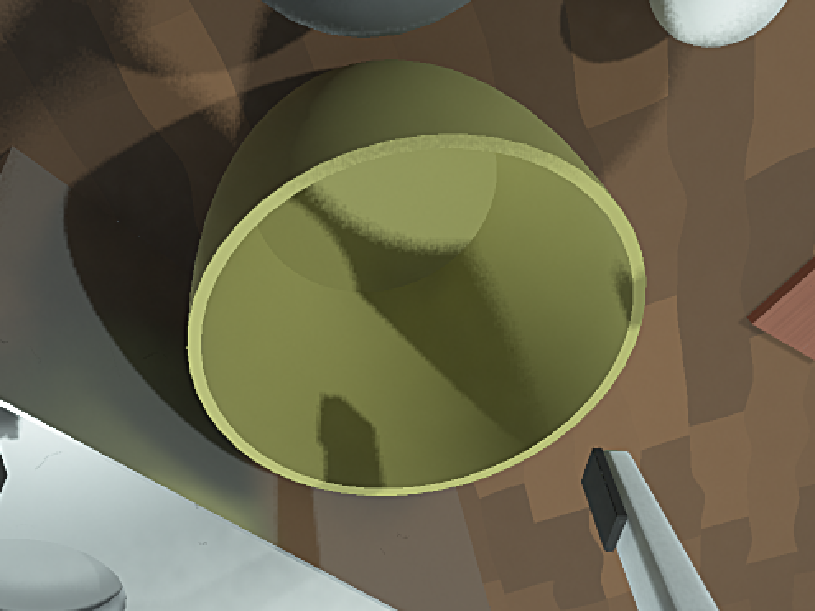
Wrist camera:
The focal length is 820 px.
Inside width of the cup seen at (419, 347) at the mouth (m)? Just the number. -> 0.078
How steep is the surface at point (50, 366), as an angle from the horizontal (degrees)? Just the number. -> 90
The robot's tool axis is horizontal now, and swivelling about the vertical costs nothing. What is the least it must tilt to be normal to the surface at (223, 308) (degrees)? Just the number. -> 9
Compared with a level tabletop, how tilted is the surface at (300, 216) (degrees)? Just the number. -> 0
